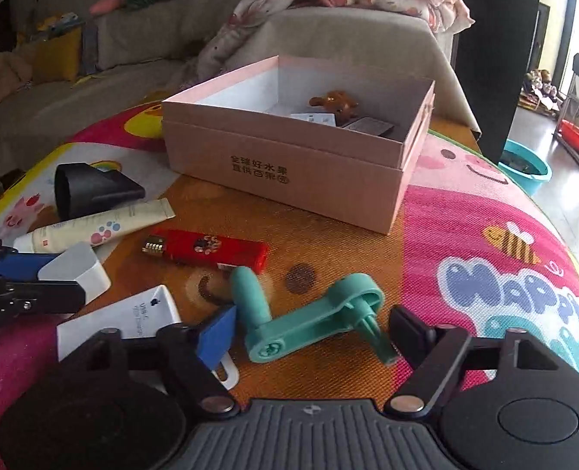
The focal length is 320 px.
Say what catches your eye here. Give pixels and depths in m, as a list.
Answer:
- teal basin [528, 166]: 1.180 m
- red lighter [210, 249]: 0.195 m
- white charger box [135, 318]: 0.139 m
- open pink box [308, 175]: 0.215 m
- colourful cartoon play mat [502, 253]: 0.196 m
- brown figurine [336, 103]: 0.343 m

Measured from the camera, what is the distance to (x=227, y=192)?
25.7cm

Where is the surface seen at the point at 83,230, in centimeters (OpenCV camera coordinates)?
(-15.1, -0.3, 20.2)

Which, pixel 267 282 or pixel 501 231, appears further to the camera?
pixel 501 231

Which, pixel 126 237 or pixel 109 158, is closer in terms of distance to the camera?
pixel 126 237

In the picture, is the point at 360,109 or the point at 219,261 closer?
the point at 219,261

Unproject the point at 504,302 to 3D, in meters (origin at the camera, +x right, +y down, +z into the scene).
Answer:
(0.133, 0.043, 0.165)

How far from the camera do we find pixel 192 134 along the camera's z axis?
24.3cm

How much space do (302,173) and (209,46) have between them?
0.45 meters

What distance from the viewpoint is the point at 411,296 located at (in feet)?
0.58

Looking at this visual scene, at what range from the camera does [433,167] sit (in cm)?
28.5

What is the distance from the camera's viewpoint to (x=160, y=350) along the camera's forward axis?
0.272 ft

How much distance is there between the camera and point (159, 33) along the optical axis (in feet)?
3.43

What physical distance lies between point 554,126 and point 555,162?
0.96 meters

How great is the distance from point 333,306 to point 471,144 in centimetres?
34.6

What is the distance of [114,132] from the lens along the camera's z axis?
1.178 ft

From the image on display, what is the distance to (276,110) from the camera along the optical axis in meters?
0.38

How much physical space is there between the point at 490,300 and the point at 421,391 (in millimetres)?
144
